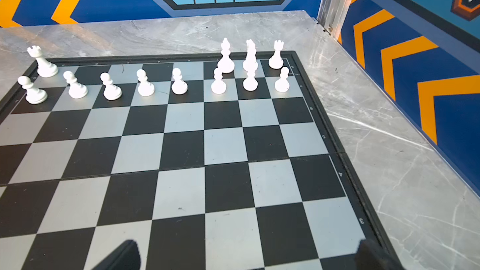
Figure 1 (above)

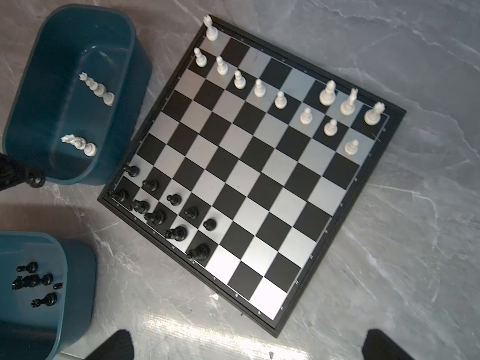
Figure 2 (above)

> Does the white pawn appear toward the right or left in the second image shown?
Right
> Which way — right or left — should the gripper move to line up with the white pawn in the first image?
Left
